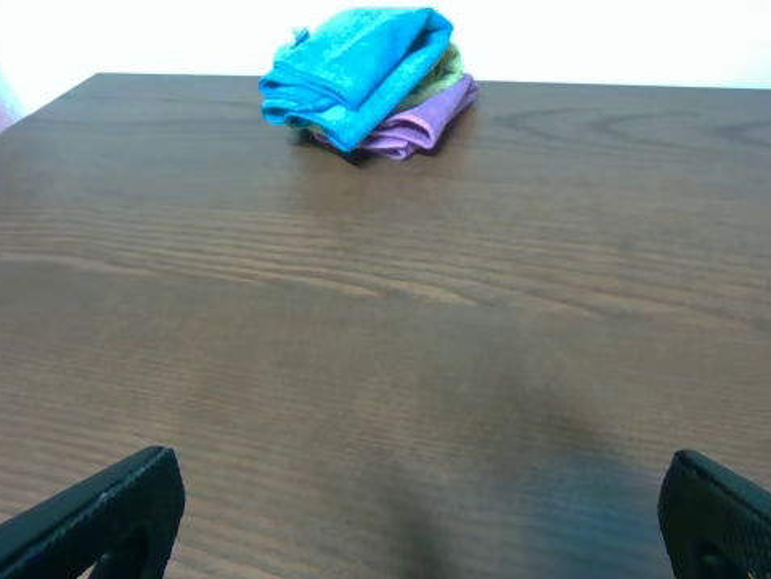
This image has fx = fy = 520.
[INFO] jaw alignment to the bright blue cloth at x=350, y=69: Left: 2 inches, then up: 2 inches
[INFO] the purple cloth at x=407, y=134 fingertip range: 15 inches
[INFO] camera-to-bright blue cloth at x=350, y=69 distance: 16 inches
